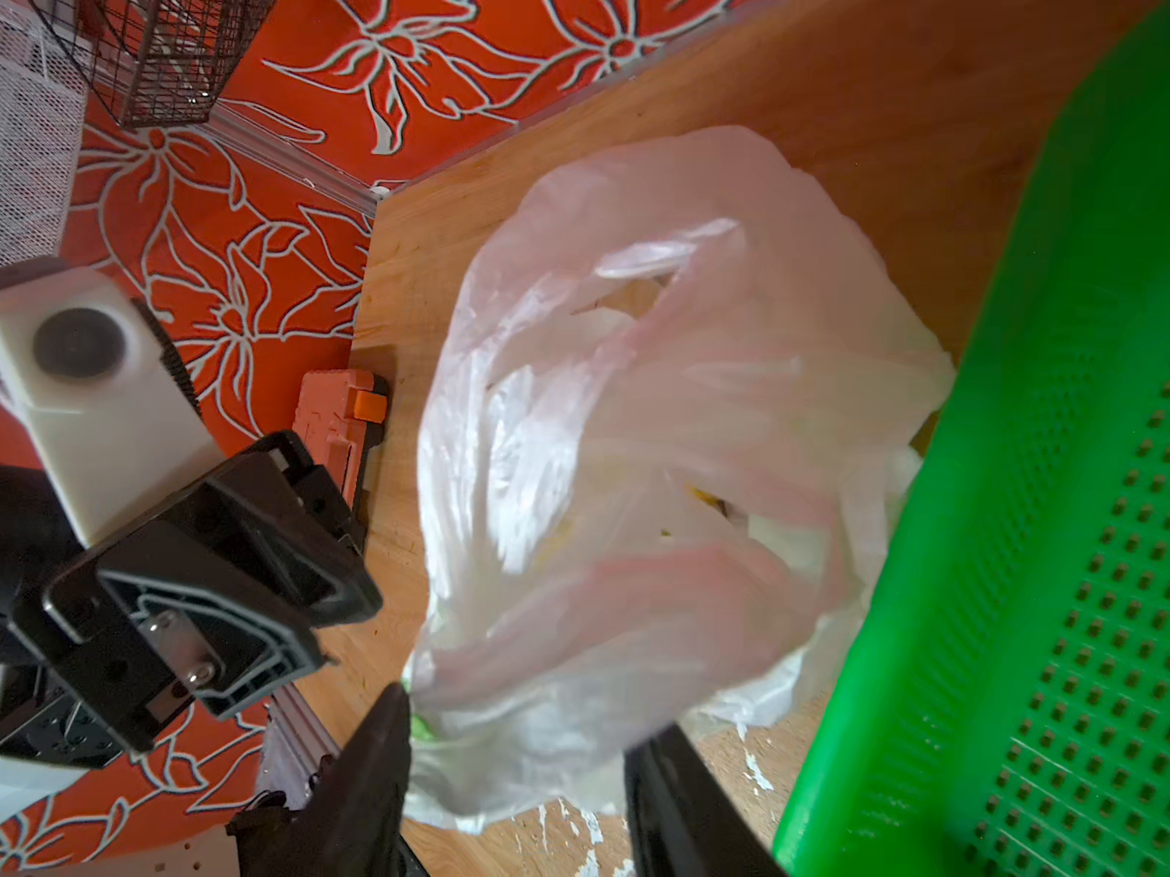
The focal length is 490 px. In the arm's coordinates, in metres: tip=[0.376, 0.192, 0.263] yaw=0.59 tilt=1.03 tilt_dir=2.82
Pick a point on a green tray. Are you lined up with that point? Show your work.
Green tray: at (1027, 738)
Where the gripper would land, going straight down: (521, 707)
Gap right in the picture ≈ 0.059 m
Gap up in the picture ≈ -0.035 m
Picture right, in the arm's axes = (cos(yaw), sin(yaw)) = (cos(0.59), sin(0.59)) = (0.831, 0.556)
Picture up, in the arm's axes = (-sin(yaw), cos(yaw)) = (-0.556, 0.831)
Move = gap right · picture right + gap up · picture up = 0.059 · (0.831, 0.556) + (-0.035) · (-0.556, 0.831) = (0.068, 0.004) m
Goal = tip + move = (0.376, 0.192) + (0.068, 0.004) = (0.444, 0.196) m
Length of the move = √(0.068² + 0.004²) = 0.068 m
Lined up (within 0.02 m)? 0.068 ≥ 0.02, so no
